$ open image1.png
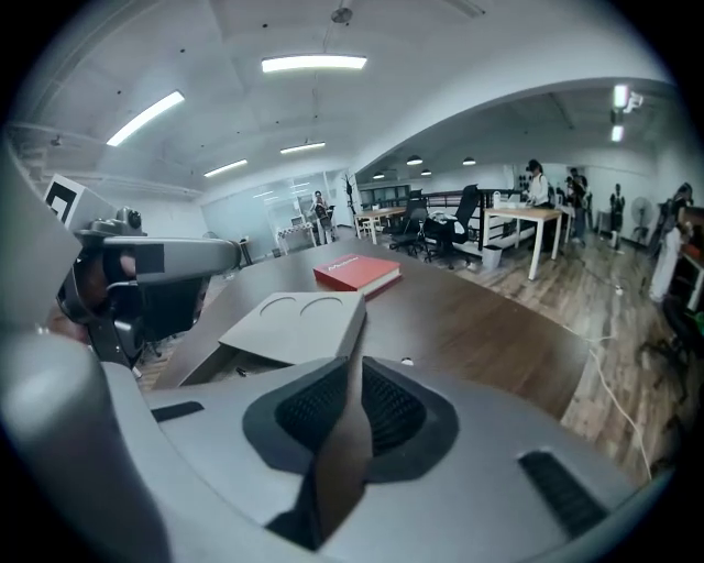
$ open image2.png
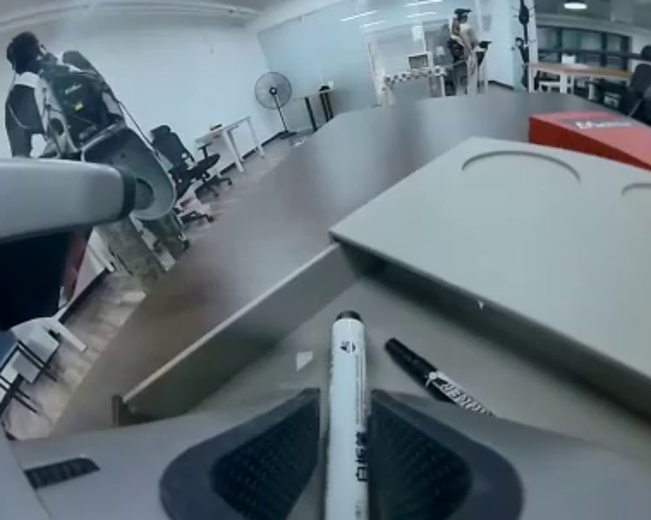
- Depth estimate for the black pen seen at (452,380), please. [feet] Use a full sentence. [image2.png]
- Measured from the camera, the black pen seen at (452,380) is 0.3 feet away.
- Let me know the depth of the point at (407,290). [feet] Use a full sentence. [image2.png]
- The distance from the camera to the point at (407,290) is 0.5 feet.
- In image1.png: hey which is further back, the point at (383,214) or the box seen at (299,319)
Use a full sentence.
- As for the point at (383,214) and the box seen at (299,319), the farther away is the point at (383,214).
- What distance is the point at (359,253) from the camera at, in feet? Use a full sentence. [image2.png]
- Relative to the camera, the point at (359,253) sits at a depth of 0.5 feet.
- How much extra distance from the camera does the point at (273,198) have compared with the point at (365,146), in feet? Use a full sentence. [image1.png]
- The point at (273,198) sits deeper in the scene than the point at (365,146), by 3.0 feet.
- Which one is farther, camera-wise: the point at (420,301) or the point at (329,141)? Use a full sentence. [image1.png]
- Depth comparison of the point at (420,301) and the point at (329,141): the farther is the point at (329,141).
